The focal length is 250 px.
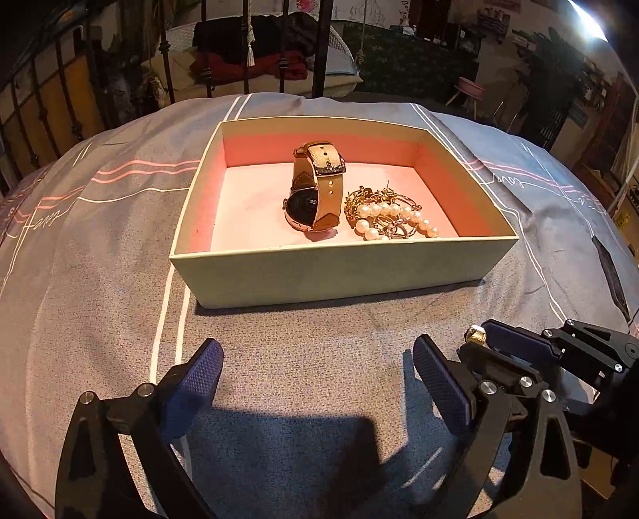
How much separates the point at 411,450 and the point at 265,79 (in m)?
1.328

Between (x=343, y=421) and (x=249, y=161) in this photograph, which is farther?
(x=249, y=161)

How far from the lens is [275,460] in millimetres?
84

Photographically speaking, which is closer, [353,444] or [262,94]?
[353,444]

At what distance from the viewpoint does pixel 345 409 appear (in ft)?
0.334

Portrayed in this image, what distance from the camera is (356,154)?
21.9 cm

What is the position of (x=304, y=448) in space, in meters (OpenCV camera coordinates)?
(-0.007, 0.081, 0.090)

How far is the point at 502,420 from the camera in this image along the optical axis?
0.045 metres

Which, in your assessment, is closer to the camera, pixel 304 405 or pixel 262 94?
pixel 304 405

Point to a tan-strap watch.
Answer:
(316, 188)

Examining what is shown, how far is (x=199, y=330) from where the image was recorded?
11.7cm

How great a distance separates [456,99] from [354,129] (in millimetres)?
2988

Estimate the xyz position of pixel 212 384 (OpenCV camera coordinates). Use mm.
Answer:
(-46, 50, 90)

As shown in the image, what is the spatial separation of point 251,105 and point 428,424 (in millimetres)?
391

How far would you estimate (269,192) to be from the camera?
190 mm

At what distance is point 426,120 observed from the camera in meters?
0.323

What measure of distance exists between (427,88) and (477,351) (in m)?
2.891

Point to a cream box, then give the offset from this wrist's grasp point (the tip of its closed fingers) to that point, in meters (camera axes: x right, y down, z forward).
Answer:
[344,276], offset (0.012, -0.031, -0.012)

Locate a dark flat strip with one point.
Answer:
(611, 276)

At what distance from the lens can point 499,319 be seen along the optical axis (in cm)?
13.4
